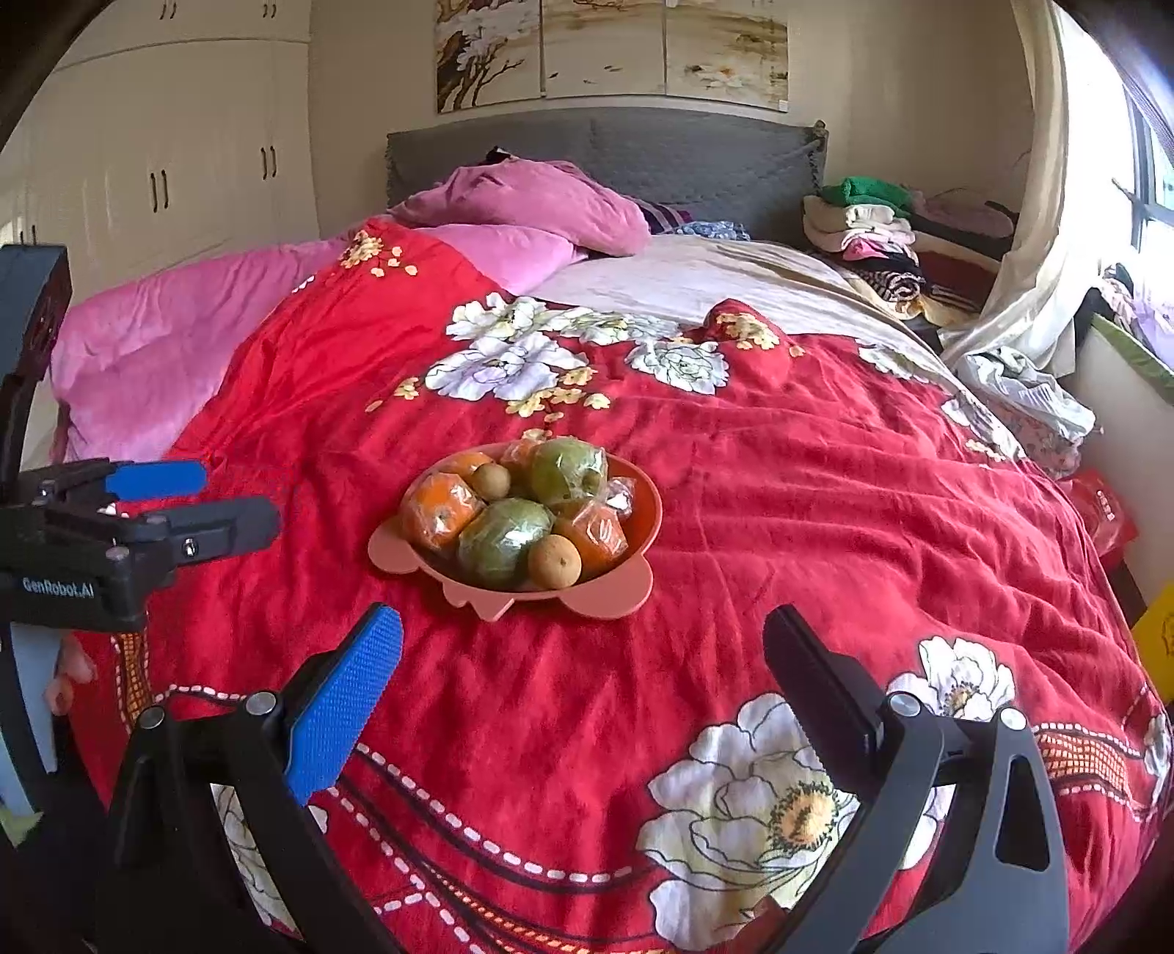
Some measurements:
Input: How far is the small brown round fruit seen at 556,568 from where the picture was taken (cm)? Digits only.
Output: 20.9
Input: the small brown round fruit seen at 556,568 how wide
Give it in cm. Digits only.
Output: 2.6
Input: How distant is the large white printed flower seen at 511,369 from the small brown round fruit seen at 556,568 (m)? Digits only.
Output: 0.275
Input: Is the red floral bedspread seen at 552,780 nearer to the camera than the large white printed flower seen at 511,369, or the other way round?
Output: red floral bedspread
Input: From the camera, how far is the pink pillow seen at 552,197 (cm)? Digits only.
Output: 85.5
